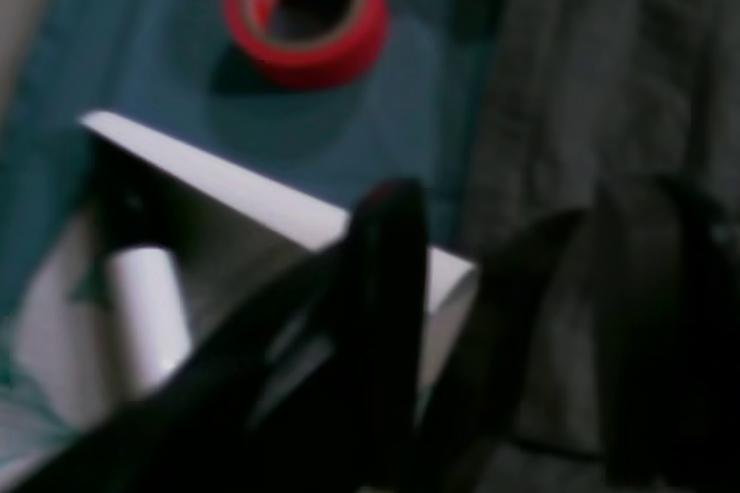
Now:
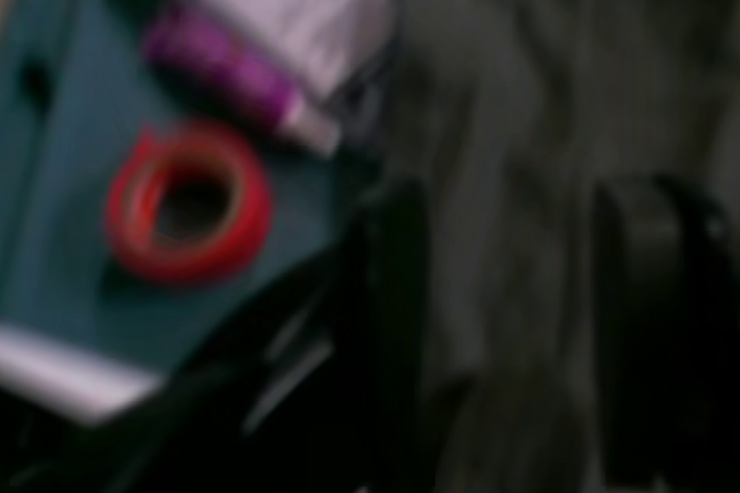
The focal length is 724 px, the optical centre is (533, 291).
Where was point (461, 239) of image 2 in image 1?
[586, 67]
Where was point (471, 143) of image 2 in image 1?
out of view
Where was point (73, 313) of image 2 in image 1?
[185, 105]
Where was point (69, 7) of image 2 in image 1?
out of view
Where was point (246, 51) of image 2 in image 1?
out of view
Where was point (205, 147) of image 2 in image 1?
out of view
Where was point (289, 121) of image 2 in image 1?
out of view
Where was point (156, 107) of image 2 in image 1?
out of view
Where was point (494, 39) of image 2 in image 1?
out of view
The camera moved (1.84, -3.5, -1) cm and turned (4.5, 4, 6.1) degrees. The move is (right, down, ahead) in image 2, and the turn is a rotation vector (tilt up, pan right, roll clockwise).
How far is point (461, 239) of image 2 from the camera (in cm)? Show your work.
Match in image 1: (586, 67)
Lens distortion: small
Corrected for the turn = (586, 67) rotated by (-4.5, -4, -6.1) degrees = (514, 127)
Shift in y = 127 - 239 = -112 px
Pixels from centre = 127 - 291 = -164 px
Depth = (focal length * move down - pixels from centre * move ahead) / shift = (724 * (-3.5) - (-164) * (-1)) / (-112) = (-2534 - 164) / (-112) = -2698 / (-112) = 24.1 cm
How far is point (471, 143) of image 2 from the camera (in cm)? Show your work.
Match in image 1: out of view, so can't triangulate
Depth by eye: about 25.3 cm
